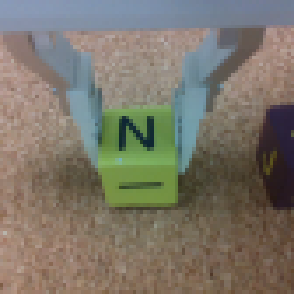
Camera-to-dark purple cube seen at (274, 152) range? 0.17 metres.
